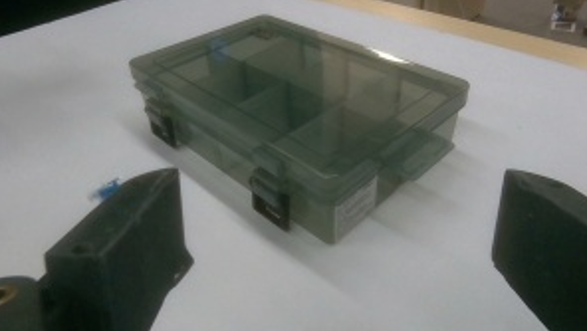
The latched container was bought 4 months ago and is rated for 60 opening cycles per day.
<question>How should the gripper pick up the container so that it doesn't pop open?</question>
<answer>Grip it firmly by its lower sides and avoid pulling on the lid or the latches.</answer>
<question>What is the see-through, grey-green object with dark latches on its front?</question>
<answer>It is a plastic storage box divided into compartments.</answer>
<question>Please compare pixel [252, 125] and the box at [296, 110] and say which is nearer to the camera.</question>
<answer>pixel [252, 125]</answer>
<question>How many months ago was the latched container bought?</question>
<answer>It was bought 4 months ago.</answer>
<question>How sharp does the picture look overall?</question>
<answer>Slightly soft and grainy</answer>
